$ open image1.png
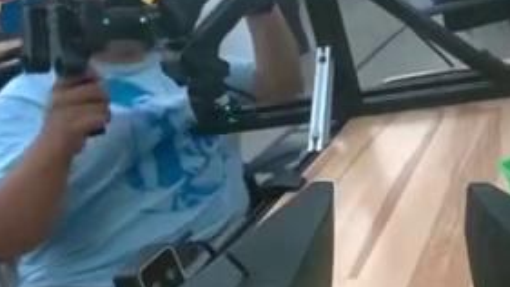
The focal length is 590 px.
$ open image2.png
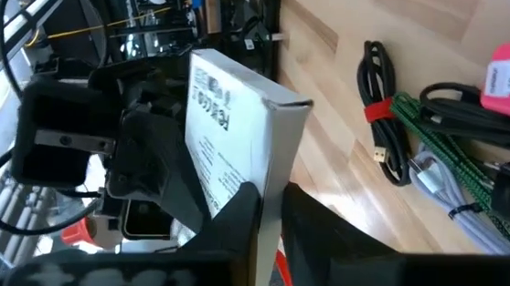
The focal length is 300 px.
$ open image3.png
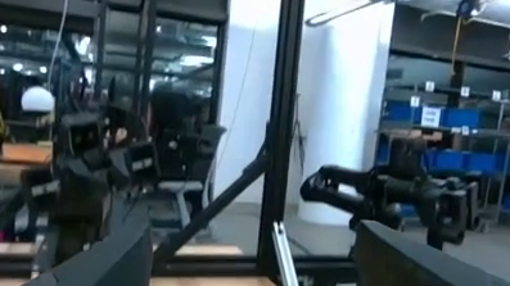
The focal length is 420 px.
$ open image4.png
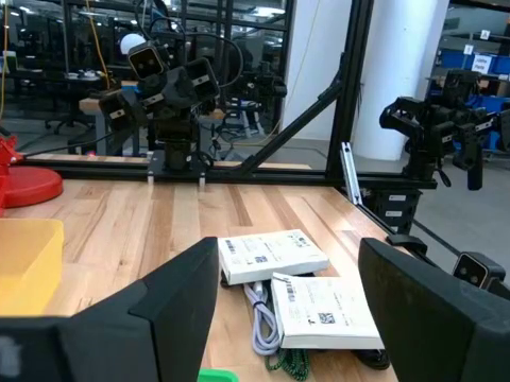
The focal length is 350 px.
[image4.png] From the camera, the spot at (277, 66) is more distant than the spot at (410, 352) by 395.1 centimeters.
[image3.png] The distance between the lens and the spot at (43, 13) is 393.3 centimeters.
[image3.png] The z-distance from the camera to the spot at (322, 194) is 103.4 centimeters.
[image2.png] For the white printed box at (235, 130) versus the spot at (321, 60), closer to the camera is the white printed box at (235, 130).
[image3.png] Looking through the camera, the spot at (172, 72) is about 445.4 centimeters away.
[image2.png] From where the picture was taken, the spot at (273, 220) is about 10.3 centimeters away.
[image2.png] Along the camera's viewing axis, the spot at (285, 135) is 9.1 centimeters out.
